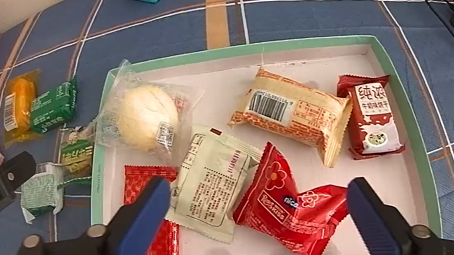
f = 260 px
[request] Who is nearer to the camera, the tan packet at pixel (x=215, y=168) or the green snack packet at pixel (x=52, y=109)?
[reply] The tan packet is closest.
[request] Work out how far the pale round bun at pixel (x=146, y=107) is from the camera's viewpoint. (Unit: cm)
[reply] Roughly 20.2 cm from the viewpoint.
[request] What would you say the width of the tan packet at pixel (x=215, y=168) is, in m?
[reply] 0.051 m or so.
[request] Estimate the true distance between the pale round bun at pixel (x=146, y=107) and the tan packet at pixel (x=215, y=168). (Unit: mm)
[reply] Just about 78 mm.
